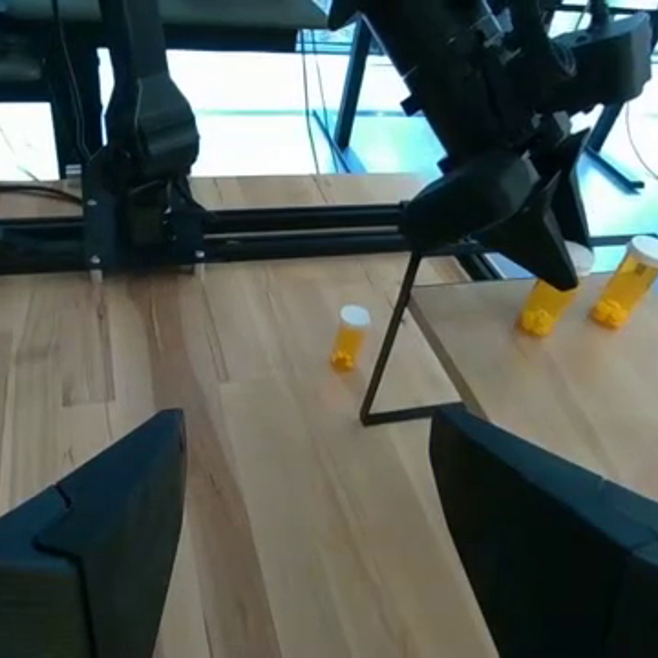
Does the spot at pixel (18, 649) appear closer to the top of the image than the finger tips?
no
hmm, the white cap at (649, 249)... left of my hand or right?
right
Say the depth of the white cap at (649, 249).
approx. 36.4 cm
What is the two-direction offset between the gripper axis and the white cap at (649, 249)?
right by 22.9 cm; down by 2.6 cm
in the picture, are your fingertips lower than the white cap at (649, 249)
yes
